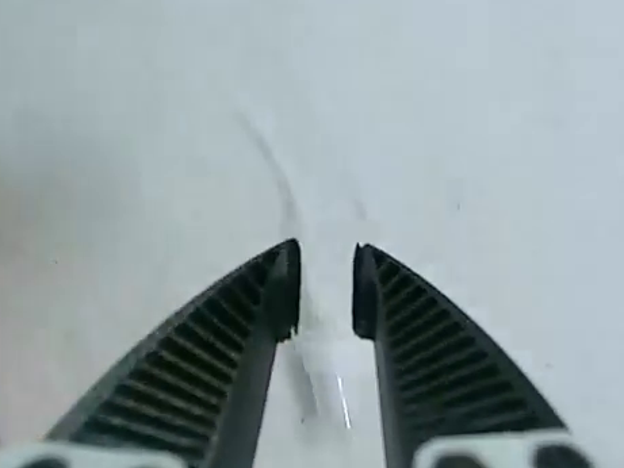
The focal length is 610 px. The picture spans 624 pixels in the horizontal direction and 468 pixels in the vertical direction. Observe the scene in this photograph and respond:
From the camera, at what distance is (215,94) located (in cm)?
28.5

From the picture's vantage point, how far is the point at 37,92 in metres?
0.276

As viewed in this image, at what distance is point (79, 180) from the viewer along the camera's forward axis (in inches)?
10.76

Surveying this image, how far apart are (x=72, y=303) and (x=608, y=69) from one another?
0.283 m

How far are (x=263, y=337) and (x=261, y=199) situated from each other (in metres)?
0.168

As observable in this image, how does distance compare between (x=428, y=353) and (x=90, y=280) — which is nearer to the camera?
(x=428, y=353)

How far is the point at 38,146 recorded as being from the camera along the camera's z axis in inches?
10.76

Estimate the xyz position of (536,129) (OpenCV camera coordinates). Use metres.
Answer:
(0.112, -0.052, 0.302)

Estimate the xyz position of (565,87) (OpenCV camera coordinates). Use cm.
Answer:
(12.9, -7.5, 30.7)

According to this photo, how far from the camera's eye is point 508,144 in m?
0.299

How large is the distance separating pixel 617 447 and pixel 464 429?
24.1 cm

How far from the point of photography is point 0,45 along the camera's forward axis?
0.277 meters

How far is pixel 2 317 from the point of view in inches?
10.34

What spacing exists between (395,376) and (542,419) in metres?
0.023

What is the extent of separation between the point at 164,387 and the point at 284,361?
18.1 cm

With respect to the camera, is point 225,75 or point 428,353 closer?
point 428,353

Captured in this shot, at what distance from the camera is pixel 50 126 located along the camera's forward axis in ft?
0.902

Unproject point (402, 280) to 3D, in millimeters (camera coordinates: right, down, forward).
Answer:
(18, 9, 125)

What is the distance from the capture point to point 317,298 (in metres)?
0.278

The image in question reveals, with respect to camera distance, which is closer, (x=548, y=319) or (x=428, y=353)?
(x=428, y=353)

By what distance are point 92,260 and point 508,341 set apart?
19.0 cm
